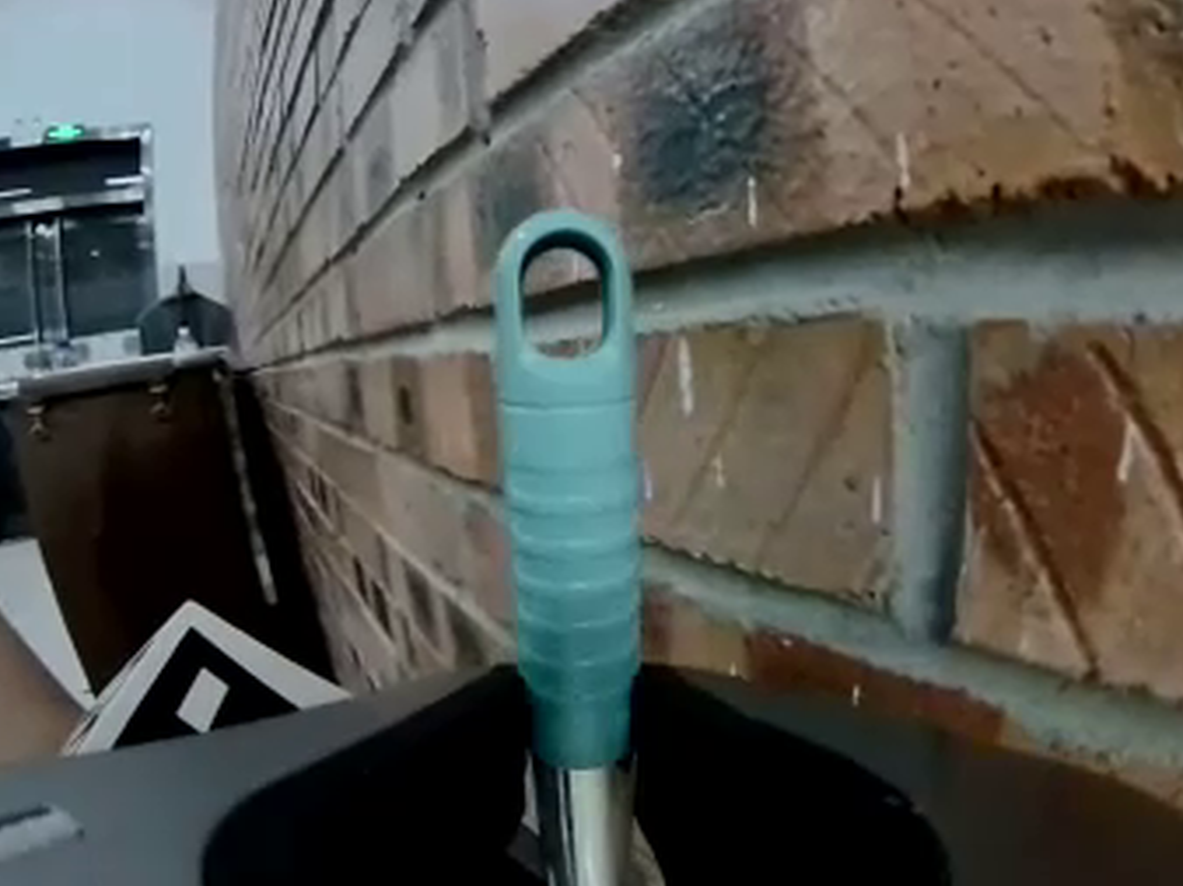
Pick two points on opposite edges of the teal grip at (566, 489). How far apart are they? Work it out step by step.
Physical span ≈ 2.4 cm
Endpoints: (506, 492), (639, 487)
Apparent span = √((639 − 506)² + (492 − 487)²) = 133 px
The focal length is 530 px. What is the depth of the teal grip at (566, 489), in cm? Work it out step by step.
Distance = focal length × physical span / apparent span = 530 × 2.4 / 133 = 9.6 cm
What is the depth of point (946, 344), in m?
0.065
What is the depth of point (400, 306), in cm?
23.4
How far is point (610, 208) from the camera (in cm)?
11.4
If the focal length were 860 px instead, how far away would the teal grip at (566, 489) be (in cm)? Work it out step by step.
Distance = focal length × physical span / apparent span = 860 × 2.4 / 133 = 15.5 cm
